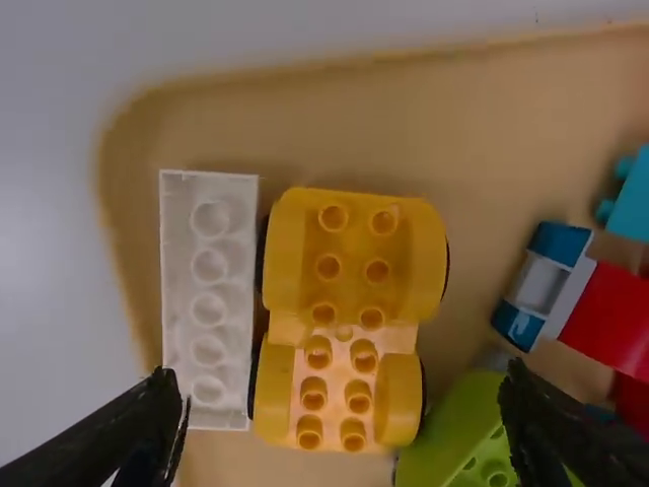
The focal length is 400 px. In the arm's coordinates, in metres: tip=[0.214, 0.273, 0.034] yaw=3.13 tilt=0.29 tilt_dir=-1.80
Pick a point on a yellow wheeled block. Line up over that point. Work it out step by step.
Yellow wheeled block: at (356, 249)
Spot straight below the gripper: (327, 330)
Offset right in the image ≈ 0.010 m
Offset up in the image ≈ 0.027 m
Image right, in the arm's axes = (cos(yaw), sin(yaw)) = (cos(3.13), sin(3.13)) = (-1.000, 0.012)
Image up, in the arm's axes = (-sin(yaw), cos(yaw)) = (-0.012, -1.000)
Move = offset right * image right + offset up * image up = 0.010 * (-1.000, 0.012) + 0.027 * (-0.012, -1.000) = (-0.010, -0.027) m
New position = tip + move = (0.214, 0.273) + (-0.010, -0.027) = (0.204, 0.246) m
Distance to move = sqrt((-0.010)^2 + (-0.027)^2) = 0.029 m
Already lined up (within 0.02 m)? 0.029 >= 0.02, so no
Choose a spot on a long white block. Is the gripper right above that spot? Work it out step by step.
Long white block: at (210, 294)
Spot straight below the gripper: (327, 330)
Offset right in the image ≈ -0.040 m
Offset up in the image ≈ 0.010 m
Image right, in the arm's axes = (cos(yaw), sin(yaw)) = (cos(3.13), sin(3.13)) = (-1.000, 0.012)
Image up, in the arm's axes = (-sin(yaw), cos(yaw)) = (-0.012, -1.000)
Move = offset right * image right + offset up * image up = -0.040 * (-1.000, 0.012) + 0.010 * (-0.012, -1.000) = (0.040, -0.010) m
New position = tip + move = (0.214, 0.273) + (0.040, -0.010) = (0.254, 0.263) m
Distance to move = sqrt(0.040^2 + (-0.010)^2) = 0.041 m
Lined up (within 0.02 m)? 0.041 >= 0.02, so no
